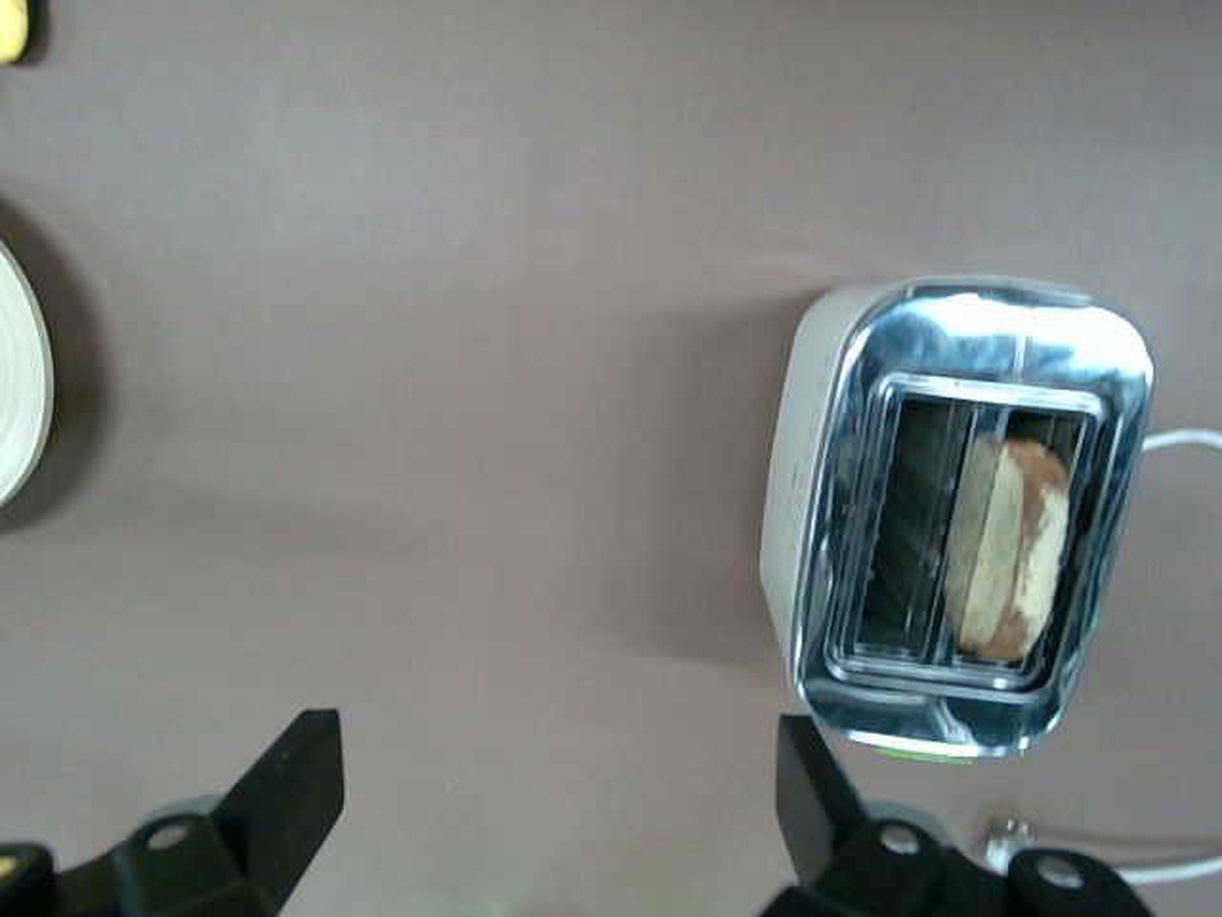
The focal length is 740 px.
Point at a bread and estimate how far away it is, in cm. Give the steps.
Pixel: (1012, 505)
Edge pixels: (986, 658), (1024, 440)
Span in pixels = √((1024 − 986)² + (658 − 440)²) = 221 px
Actual span ≈ 10.7 cm
Distance = focal length × actual span / span in pixels = 740 × 10.7 / 221 = 35.8 cm
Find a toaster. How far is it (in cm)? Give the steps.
Pixel: (909, 373)
Edge pixels: (896, 747), (990, 278)
Span in pixels = √((990 − 896)² + (747 − 278)²) = 478 px
Actual span ≈ 24.7 cm
Distance = focal length × actual span / span in pixels = 740 × 24.7 / 478 = 38.2 cm
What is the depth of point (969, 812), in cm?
60.2
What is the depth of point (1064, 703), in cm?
38.8
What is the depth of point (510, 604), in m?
0.593
